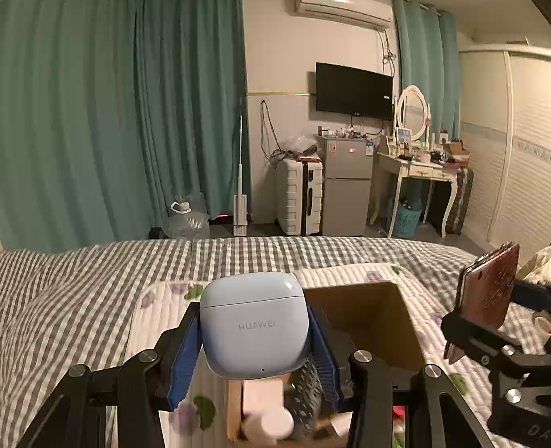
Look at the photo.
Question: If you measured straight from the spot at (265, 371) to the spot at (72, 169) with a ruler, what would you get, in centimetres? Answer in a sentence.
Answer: Measured in 3D, the distance from the spot at (265, 371) to the spot at (72, 169) is 131.3 centimetres.

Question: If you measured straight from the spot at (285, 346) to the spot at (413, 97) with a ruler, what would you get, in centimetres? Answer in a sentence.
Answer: Measured in 3D, the distance from the spot at (285, 346) to the spot at (413, 97) is 243.8 centimetres.

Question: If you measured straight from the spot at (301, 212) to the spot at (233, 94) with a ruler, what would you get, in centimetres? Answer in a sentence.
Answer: Measured in 3D, the distance from the spot at (301, 212) to the spot at (233, 94) is 111.7 centimetres.

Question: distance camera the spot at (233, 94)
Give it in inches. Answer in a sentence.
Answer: Measured from the camera, the spot at (233, 94) is 72.4 inches away.

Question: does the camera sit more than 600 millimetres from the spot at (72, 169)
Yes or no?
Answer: Yes

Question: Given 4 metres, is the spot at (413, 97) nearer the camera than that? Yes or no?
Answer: Yes

